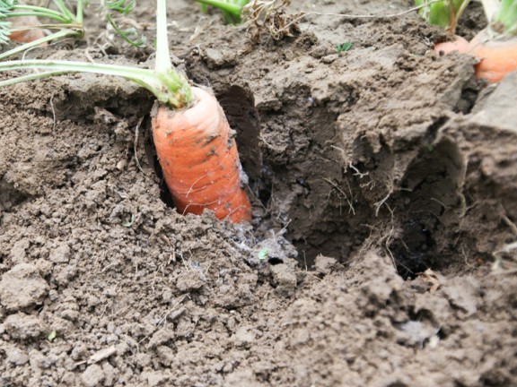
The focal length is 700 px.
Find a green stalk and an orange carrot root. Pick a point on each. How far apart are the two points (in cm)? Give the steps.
Green stalk: pixel (50, 68), depth ≈ 39.0 cm
Orange carrot root: pixel (200, 159), depth ≈ 38.9 cm
Offset across the image ≈ 9.7 cm
Depth offset = 39.0 − 38.9 = 0.1 cm
Total distance = √(offset across the image² + depth offset²) = √(9.7² + 0.1²) = 9.7 cm
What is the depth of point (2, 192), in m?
0.41
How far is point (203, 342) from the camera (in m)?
0.35
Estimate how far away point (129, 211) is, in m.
0.39
